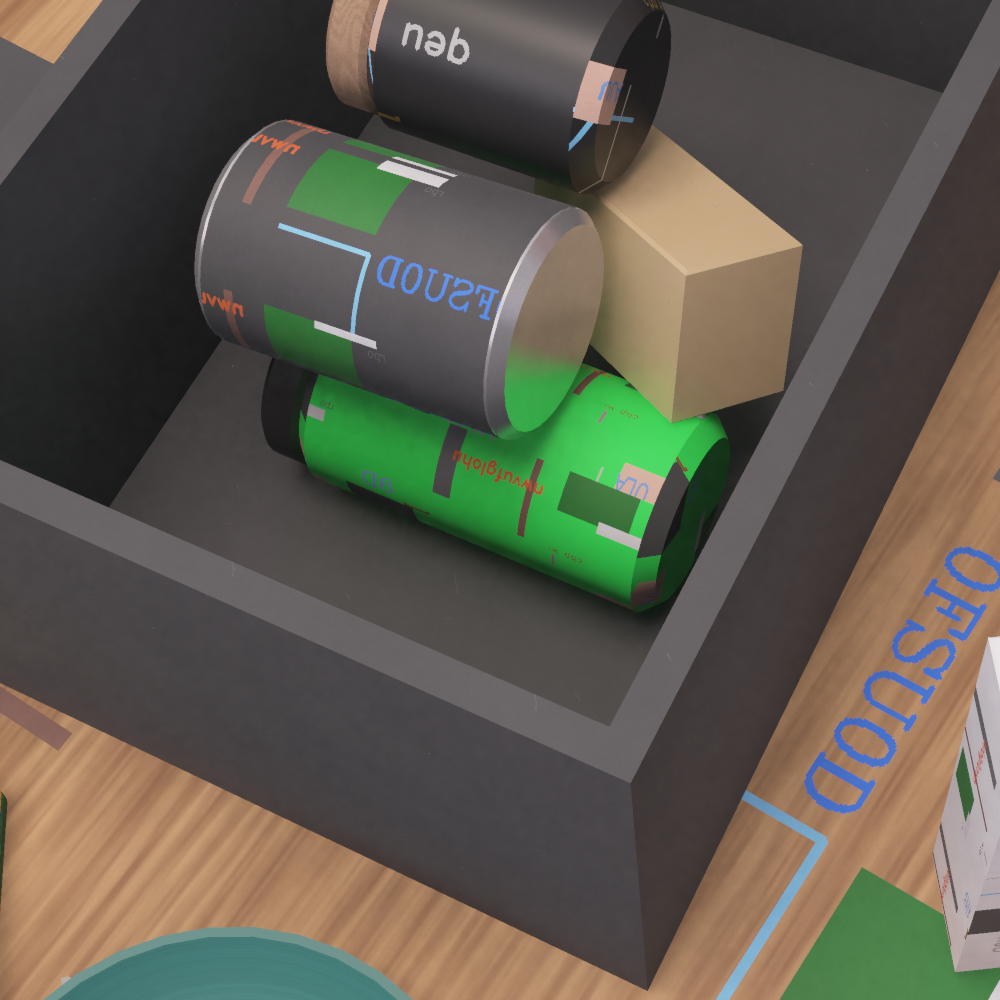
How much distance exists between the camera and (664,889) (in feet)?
2.047

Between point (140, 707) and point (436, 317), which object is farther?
point (140, 707)

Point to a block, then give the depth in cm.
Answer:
(689, 283), 65.4 cm

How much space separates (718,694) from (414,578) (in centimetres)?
18.3

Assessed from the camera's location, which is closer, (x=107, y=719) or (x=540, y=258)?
(x=540, y=258)

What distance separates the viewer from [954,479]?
748mm

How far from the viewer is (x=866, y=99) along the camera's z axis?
83.1 centimetres

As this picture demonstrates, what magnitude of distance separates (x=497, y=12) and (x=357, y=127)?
0.195 m

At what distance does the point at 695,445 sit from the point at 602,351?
0.052 metres

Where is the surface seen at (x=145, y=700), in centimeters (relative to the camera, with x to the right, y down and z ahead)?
(-11.1, 6.3, 66.8)

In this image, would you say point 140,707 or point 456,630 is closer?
point 140,707

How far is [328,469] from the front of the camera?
723mm

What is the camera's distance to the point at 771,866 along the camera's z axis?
68.3 cm

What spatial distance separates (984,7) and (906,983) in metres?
0.354

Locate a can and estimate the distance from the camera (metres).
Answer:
[400,276], 0.632 metres

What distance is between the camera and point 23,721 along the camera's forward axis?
0.731 metres

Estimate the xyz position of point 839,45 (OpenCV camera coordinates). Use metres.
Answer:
(0.132, -0.177, 0.835)

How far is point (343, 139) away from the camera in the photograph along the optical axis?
0.669 m

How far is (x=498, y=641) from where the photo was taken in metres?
0.728
